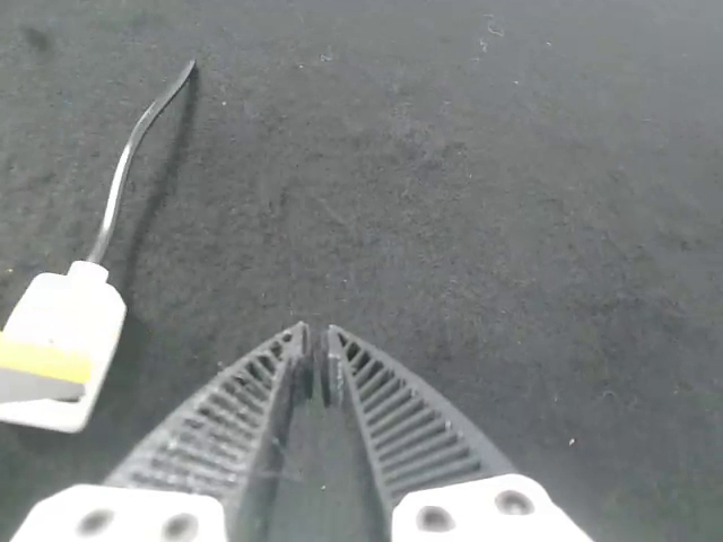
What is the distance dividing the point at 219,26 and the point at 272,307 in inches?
6.56

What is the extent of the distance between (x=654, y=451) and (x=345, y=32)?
237 mm

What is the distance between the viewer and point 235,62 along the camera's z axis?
0.26 m

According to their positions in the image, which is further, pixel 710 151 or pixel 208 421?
pixel 710 151

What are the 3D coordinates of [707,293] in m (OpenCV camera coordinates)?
(0.144, 0.012, 0.210)

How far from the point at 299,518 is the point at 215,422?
77mm

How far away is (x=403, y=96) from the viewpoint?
25.2cm

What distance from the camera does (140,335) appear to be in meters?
0.19

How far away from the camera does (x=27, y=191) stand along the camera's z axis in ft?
0.71

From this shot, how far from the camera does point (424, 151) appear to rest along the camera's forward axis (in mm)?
236

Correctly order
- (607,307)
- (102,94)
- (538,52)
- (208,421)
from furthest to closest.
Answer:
(538,52), (102,94), (607,307), (208,421)

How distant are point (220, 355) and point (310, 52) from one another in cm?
16.5

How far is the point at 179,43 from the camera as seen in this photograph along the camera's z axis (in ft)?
0.87

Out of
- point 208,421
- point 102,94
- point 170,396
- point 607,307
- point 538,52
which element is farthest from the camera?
point 538,52

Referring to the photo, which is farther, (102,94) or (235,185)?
(102,94)

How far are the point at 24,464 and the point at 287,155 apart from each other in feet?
0.50

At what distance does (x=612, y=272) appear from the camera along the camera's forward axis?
0.21 m

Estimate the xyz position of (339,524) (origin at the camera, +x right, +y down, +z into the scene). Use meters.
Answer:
(-0.005, 0.080, 0.158)

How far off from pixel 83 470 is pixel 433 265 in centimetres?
14.2

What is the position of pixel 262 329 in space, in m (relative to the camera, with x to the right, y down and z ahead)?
(-0.034, 0.024, 0.189)

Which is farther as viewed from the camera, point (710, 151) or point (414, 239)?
point (710, 151)

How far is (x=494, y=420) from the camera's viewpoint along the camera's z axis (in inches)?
7.00

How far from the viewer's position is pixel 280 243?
208mm
